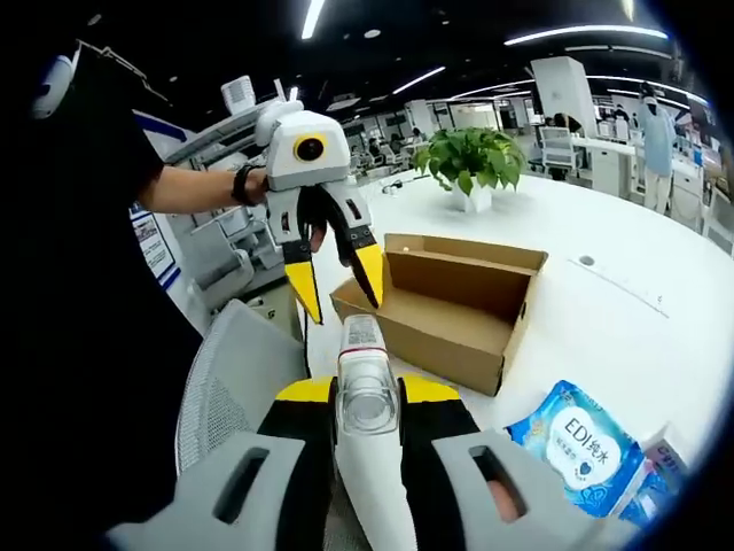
Input: Is the brown shoe box at (459, 304) in excess of 30 in from the lens? Write 1 for yes and 0 for no.
Output: 0
Input: Report the point-to-point distance between the point at (203, 373) and the potted plant at (473, 158). Answer in inches.
Output: 31.3 in.
Input: Depth to the point at (247, 176), please. Answer in inches.
Output: 10.4 in.
Input: How far into the scene is the point at (465, 427), counting from the camera, in inches?
Output: 2.4 in.
Input: Guess how far the potted plant at (473, 158) is from the lens. Answer in inches.
Output: 24.2 in.
Input: What is the distance between the point at (321, 440) and the brown shoe box at (459, 304), measured point to point, in inches?
Output: 15.6 in.
Input: From where this photo was taken, how far away is the white tube at (365, 390), in inches?
Output: 3.5 in.
Input: Give the depth of the point at (428, 181) relative to the camera. Answer in inches.
Output: 51.2 in.
